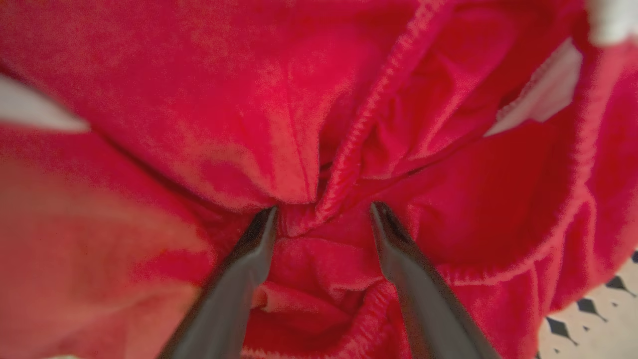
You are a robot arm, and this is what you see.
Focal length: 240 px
Prompt: For this image, determine the depth of the spot at <455, 343>.
1: 5.5 centimeters
2: 8.5 centimeters
3: 13.0 centimeters
4: 3.6 centimeters
Response: 1

